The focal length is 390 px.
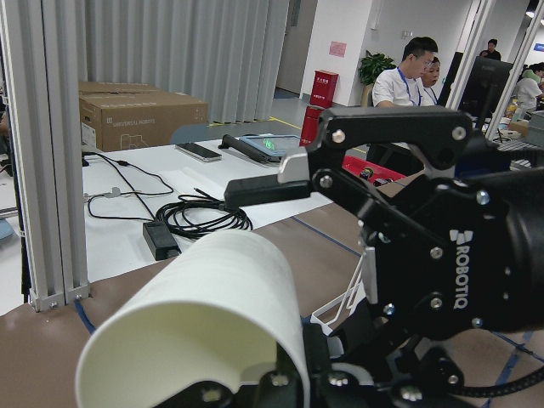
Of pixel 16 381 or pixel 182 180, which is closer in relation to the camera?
pixel 16 381

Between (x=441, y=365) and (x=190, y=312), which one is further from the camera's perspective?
(x=441, y=365)

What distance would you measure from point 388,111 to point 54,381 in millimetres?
447

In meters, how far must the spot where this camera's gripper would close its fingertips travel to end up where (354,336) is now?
0.047

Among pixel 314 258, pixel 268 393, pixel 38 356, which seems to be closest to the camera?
pixel 268 393

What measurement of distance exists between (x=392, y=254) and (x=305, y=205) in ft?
3.165

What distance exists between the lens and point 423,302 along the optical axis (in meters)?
0.179

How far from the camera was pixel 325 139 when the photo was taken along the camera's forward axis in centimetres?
16.0

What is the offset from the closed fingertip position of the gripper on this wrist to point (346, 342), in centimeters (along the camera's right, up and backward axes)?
(2.5, -1.2, -4.2)

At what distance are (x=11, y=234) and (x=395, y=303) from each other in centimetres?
76.4

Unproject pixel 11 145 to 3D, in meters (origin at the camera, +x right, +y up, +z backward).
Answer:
(-0.286, 0.065, -0.429)

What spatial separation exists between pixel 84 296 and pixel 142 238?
0.312 metres

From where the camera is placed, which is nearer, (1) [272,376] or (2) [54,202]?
(1) [272,376]

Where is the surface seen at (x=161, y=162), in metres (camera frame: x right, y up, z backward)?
(-0.350, 0.134, -1.229)

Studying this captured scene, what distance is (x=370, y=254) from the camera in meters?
0.175

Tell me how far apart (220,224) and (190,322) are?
0.762 metres

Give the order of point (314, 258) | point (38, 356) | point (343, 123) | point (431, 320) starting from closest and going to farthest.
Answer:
point (343, 123), point (431, 320), point (38, 356), point (314, 258)

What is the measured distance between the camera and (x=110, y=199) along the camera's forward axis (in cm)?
96.9

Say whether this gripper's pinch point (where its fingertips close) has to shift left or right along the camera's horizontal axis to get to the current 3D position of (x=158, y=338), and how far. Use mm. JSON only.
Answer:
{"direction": "left", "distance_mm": 58}

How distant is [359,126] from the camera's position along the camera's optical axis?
158 millimetres

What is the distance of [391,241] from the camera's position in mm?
171

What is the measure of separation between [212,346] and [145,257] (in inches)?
25.45

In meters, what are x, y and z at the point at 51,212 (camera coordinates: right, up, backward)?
(-0.255, -0.008, -0.452)

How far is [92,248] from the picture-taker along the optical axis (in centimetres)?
77.5

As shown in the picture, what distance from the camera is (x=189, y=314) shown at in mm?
168

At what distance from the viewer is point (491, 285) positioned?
0.563ft

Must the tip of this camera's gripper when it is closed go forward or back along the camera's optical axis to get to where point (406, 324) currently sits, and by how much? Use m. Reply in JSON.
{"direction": "forward", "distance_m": 0.023}
